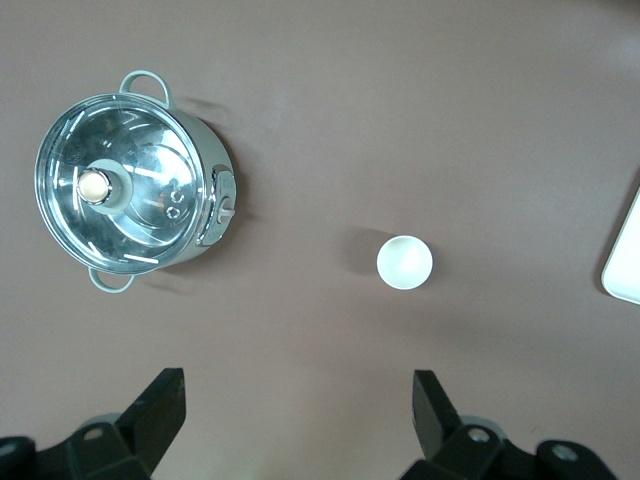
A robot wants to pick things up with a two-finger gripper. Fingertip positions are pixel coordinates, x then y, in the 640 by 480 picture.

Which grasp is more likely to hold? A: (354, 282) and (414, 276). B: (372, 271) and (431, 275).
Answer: B

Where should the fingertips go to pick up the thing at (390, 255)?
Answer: [[376, 274], [427, 242]]

